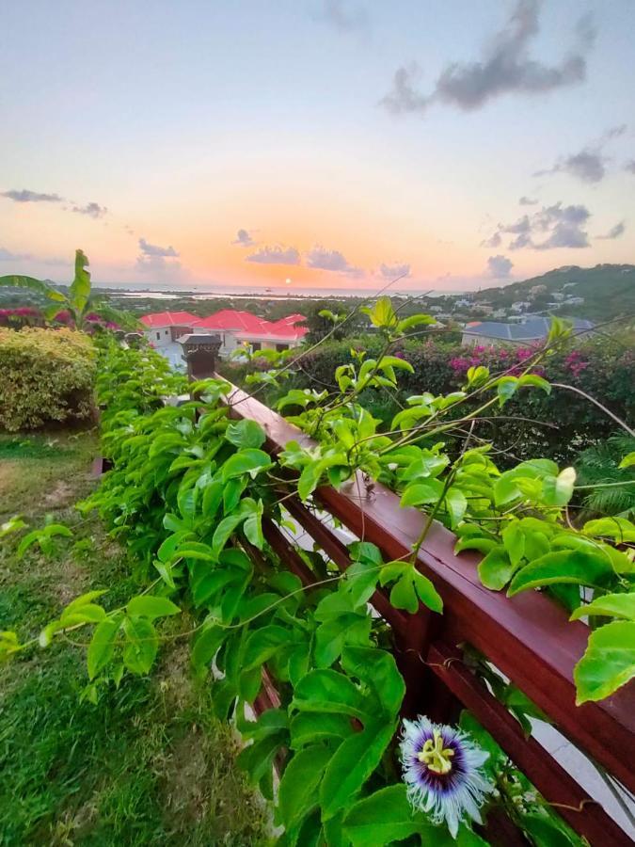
Depth of the green leaf at [563, 570] from the viewer? -> Depth: 37.8 centimeters.
